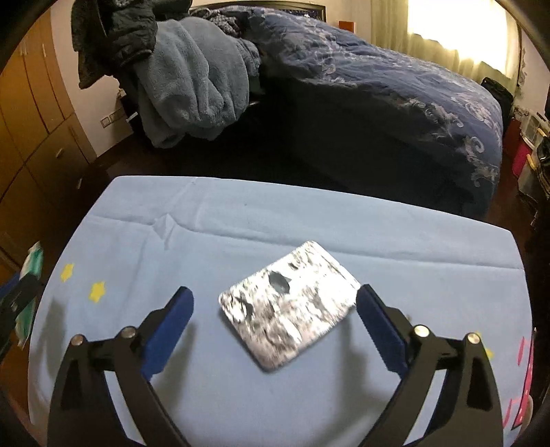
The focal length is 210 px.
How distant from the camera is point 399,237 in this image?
6.02 inches

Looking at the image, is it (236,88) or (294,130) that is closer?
(236,88)

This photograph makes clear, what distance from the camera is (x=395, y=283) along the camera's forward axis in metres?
0.130

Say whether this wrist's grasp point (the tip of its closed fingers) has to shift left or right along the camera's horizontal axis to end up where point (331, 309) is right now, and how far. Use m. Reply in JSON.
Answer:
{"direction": "right", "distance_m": 0.032}

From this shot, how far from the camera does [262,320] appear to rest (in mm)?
118

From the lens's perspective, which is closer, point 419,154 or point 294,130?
point 419,154

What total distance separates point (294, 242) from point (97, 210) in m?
0.259

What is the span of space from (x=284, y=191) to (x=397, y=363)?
0.163 m

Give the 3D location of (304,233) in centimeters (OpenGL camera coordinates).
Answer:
(2.2, -0.4, -16.2)

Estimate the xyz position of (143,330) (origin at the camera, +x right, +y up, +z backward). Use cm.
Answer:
(-5.5, -4.2, -6.8)

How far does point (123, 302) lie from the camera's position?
0.132 metres

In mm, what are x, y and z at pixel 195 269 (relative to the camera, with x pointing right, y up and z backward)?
(-61, -31, -149)

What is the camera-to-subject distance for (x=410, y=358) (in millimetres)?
55

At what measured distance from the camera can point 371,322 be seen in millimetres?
89

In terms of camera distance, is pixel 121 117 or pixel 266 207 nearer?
pixel 266 207

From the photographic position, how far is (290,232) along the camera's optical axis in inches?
6.45

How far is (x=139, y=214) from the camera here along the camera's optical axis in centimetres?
19.0

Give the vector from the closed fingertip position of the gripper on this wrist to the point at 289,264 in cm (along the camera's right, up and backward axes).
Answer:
(0.8, 1.3, -1.1)

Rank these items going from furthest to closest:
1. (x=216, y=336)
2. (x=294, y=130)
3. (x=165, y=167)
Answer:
(x=165, y=167), (x=294, y=130), (x=216, y=336)

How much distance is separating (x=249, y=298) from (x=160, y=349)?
0.066m

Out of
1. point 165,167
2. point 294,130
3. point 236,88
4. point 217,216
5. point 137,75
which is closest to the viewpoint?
point 217,216

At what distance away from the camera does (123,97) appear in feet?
3.079

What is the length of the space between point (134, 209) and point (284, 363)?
211mm

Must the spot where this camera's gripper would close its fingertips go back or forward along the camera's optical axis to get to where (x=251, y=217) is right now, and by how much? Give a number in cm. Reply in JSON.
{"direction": "forward", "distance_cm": 4.7}

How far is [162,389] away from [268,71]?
2.150 feet

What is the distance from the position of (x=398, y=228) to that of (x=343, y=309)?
0.291 feet

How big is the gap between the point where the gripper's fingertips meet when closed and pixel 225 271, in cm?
4.2
